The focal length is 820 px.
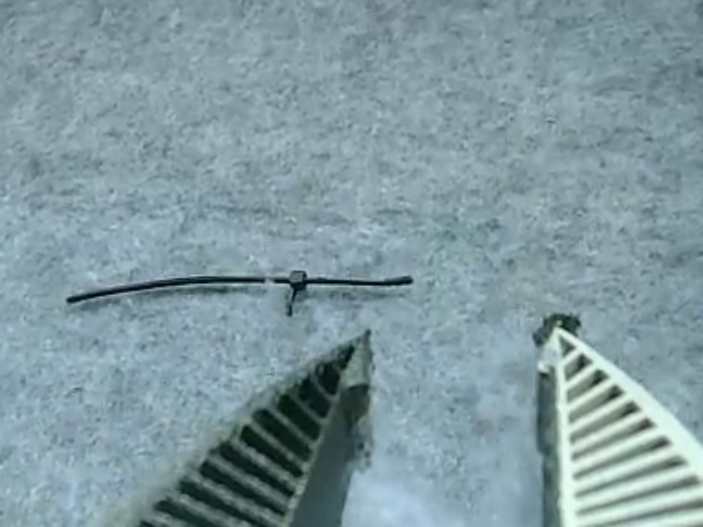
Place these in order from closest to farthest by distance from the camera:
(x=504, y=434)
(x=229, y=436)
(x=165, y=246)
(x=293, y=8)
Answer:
(x=229, y=436) < (x=504, y=434) < (x=165, y=246) < (x=293, y=8)

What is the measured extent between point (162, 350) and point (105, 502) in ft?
0.148

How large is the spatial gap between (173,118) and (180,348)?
0.087 m

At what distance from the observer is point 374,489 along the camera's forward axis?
219 mm

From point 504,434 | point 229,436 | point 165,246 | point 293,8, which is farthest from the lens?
point 293,8

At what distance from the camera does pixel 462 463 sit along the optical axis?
0.216 metres

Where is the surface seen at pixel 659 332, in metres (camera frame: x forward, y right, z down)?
(0.218, 0.082, 0.018)

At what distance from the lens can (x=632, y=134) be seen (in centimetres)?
24.4

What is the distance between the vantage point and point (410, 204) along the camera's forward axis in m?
0.254

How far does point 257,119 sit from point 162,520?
20.3cm

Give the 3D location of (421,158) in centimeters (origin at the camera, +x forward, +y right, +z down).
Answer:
(26.0, 2.2, -3.3)

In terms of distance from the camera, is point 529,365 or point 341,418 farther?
point 529,365

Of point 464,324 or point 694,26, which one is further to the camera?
point 694,26

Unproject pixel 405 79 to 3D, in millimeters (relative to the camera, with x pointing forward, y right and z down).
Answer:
(275, 18, -62)

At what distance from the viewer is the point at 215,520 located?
97 mm

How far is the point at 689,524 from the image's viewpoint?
0.292 feet

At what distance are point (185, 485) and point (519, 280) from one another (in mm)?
150

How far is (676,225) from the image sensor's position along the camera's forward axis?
0.229 m

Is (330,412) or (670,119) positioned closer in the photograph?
(330,412)

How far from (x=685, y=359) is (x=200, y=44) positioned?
0.200 metres

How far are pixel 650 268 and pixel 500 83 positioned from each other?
0.260ft

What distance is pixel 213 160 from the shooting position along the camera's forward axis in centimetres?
28.0

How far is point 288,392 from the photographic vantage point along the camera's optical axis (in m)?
0.121
